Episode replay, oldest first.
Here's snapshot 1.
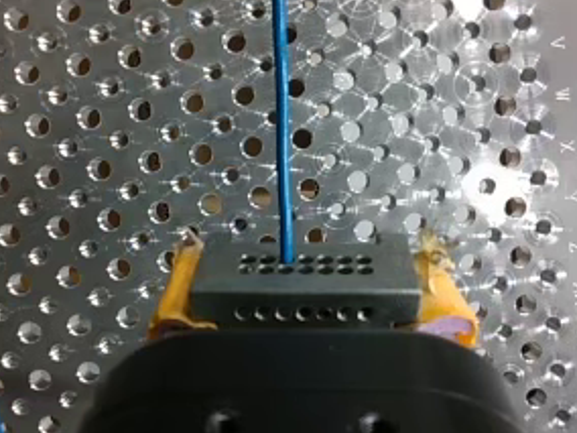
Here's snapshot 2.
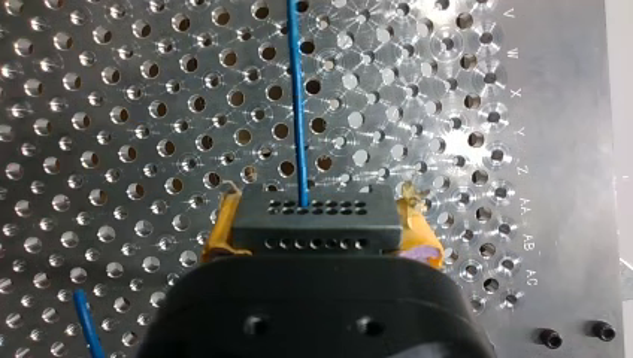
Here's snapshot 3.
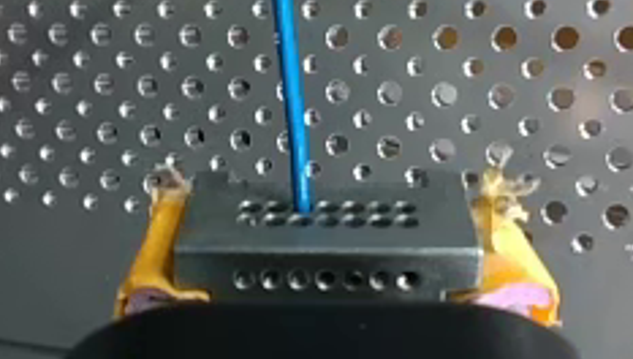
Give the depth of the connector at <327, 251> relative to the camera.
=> 0.108 m
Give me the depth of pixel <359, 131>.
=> 0.301 m
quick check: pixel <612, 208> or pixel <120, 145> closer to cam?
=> pixel <612, 208>
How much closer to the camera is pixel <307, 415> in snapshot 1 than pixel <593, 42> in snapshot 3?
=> 0.196 m
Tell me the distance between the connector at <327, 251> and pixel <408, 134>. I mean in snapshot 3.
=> 0.191 m
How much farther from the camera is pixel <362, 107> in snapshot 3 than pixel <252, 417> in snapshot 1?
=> 0.227 m
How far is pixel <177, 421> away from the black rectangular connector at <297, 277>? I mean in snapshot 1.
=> 0.044 m
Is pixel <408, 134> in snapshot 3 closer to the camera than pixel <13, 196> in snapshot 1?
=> no
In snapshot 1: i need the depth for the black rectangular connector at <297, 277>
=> 0.110 m
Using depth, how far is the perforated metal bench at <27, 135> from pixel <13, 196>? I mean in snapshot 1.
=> 0.025 m
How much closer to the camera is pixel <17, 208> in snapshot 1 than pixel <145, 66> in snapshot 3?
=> 0.082 m
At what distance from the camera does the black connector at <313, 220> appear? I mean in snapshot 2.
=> 0.110 m
